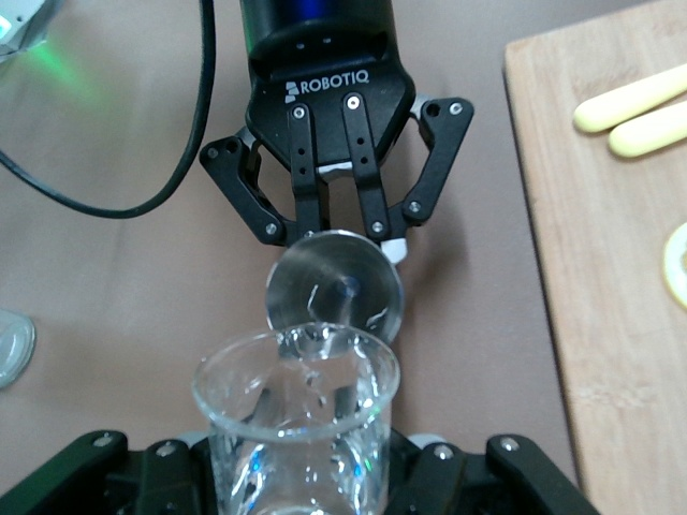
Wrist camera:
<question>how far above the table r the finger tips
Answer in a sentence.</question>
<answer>The drop is 96 millimetres.</answer>
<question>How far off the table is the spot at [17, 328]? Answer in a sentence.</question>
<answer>It's 15 millimetres up.</answer>
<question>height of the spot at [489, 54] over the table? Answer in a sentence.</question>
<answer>It's 0 millimetres up.</answer>
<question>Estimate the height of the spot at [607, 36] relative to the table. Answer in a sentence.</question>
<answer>It's 19 millimetres up.</answer>
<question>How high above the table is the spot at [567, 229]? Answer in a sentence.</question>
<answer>It's 18 millimetres up.</answer>
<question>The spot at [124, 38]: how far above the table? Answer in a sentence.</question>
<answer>It's 0 millimetres up.</answer>
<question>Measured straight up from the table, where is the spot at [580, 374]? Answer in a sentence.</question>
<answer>It's 18 millimetres up.</answer>
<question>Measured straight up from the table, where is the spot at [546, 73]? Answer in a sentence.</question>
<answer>It's 19 millimetres up.</answer>
